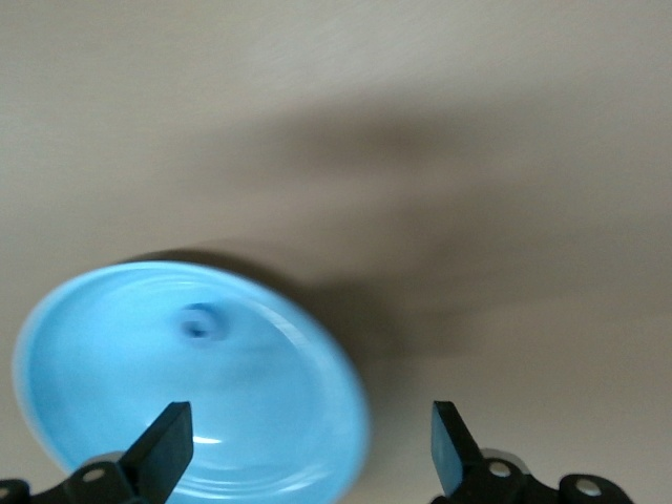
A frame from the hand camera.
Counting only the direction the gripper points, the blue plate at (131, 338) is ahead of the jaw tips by 7 cm.
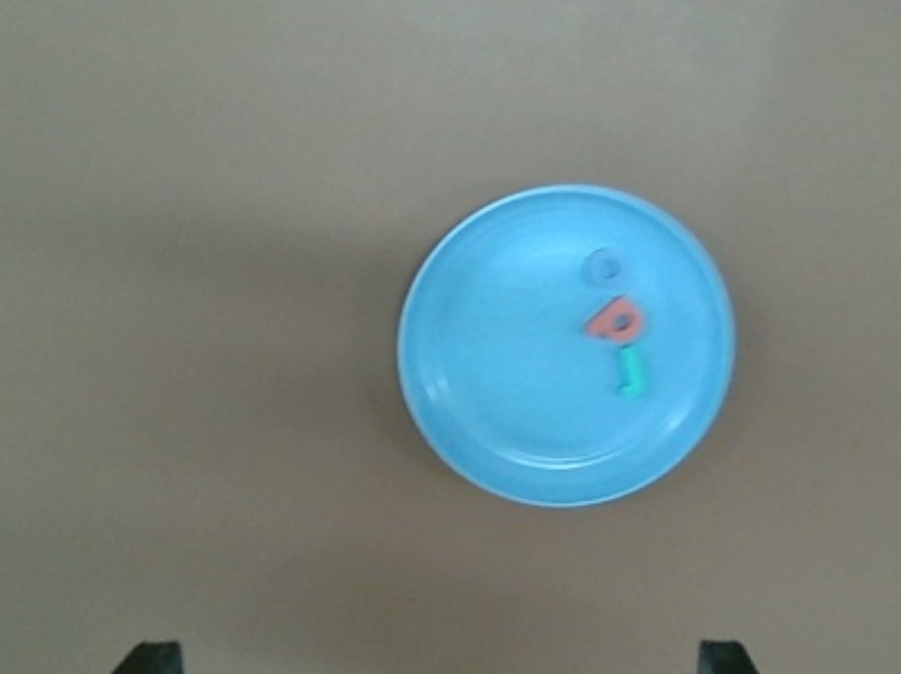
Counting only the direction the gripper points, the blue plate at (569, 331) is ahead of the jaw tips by 37 cm.
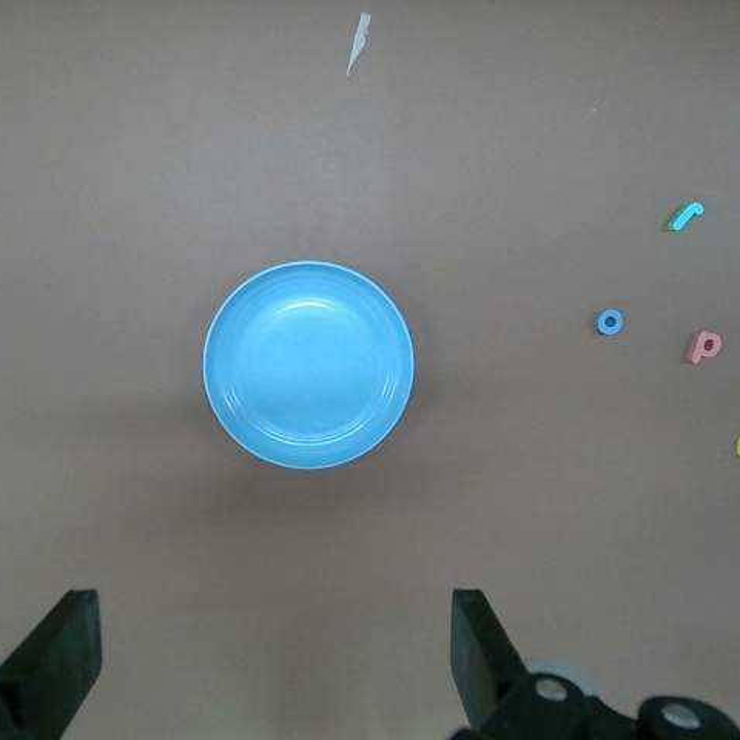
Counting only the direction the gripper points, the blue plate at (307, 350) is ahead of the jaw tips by 42 cm.
